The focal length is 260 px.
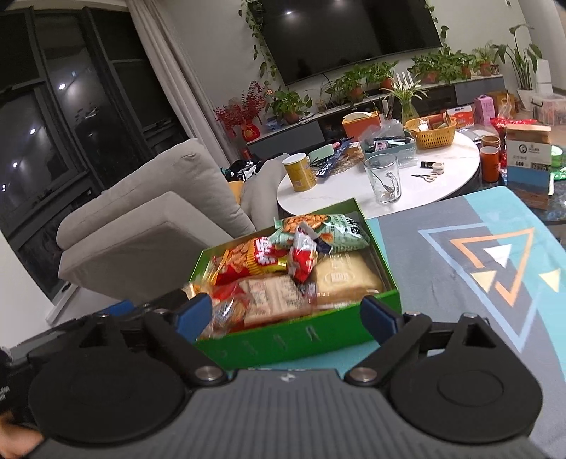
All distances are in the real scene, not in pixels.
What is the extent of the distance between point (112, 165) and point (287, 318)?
1.631 m

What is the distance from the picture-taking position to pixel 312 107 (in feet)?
7.026

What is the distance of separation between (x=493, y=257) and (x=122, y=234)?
63.8 centimetres

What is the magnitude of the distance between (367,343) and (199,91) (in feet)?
7.868

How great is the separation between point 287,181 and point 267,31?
5.784 ft

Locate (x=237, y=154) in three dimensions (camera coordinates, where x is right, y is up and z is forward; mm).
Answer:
(-464, 763, 2379)

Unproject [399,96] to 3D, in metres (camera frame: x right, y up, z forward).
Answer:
(0.475, 0.586, 0.923)

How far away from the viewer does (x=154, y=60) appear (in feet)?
5.375

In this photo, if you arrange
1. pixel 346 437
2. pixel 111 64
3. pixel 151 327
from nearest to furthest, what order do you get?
pixel 346 437
pixel 151 327
pixel 111 64

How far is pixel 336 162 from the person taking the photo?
0.905 m

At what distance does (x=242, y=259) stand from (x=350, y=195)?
18.81 inches

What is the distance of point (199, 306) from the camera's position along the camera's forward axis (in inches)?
4.35

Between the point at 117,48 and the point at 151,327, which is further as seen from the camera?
the point at 117,48

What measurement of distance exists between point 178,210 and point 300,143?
75.47 inches

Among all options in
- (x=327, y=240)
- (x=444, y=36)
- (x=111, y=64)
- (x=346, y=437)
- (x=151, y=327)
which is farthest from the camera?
(x=444, y=36)

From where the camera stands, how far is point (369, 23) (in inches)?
64.85

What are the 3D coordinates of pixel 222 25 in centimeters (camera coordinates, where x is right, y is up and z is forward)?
(-58.3, 191.0, 176.2)

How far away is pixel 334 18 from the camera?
166.6 cm

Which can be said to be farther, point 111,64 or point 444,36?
point 444,36

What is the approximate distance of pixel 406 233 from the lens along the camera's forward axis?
37.0 cm

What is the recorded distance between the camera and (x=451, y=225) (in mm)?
339

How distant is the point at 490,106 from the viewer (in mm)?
1529

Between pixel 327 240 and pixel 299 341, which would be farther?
pixel 327 240
